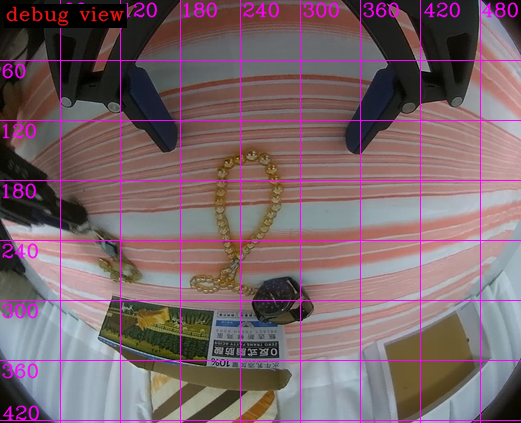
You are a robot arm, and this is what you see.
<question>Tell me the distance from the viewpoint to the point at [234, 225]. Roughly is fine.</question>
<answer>6 inches</answer>
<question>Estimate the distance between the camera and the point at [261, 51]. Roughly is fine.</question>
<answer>3 inches</answer>
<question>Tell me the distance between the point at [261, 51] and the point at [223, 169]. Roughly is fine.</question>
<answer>3 inches</answer>
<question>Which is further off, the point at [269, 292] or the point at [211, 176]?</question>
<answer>the point at [269, 292]</answer>
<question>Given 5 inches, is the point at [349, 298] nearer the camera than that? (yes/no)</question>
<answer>no</answer>
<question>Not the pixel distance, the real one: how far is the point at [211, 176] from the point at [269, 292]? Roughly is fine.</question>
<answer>5 inches</answer>
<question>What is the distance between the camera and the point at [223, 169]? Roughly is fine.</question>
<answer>5 inches</answer>
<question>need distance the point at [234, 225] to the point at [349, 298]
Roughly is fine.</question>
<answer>7 inches</answer>
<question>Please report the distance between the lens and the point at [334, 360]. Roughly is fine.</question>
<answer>17 inches</answer>
